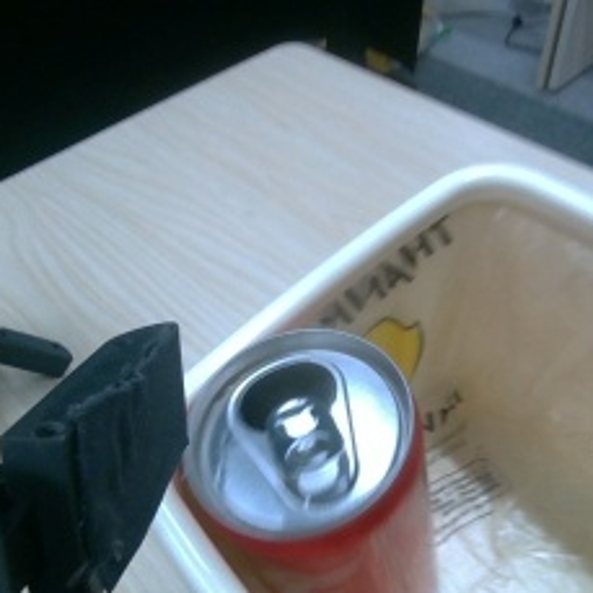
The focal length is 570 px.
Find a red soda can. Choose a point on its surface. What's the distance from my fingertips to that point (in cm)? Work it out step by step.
Where the fingertips would meet: at (388, 343), depth ≈ 11.2 cm
Red soda can: at (304, 459), depth ≈ 13.0 cm
Ahead = object depth - fingertip depth = 13.0 - 11.2 = 1.8 cm
Right of the fingertips ≈ -1.8 cm
Down from the fingertips ≈ 2.8 cm
Distance = √(ahead² + right² + down²) = √(1.8² + (-1.8)² + 2.8²) = 3.8 cm
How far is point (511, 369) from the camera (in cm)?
24.0
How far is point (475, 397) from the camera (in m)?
0.269
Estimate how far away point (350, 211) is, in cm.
40.8
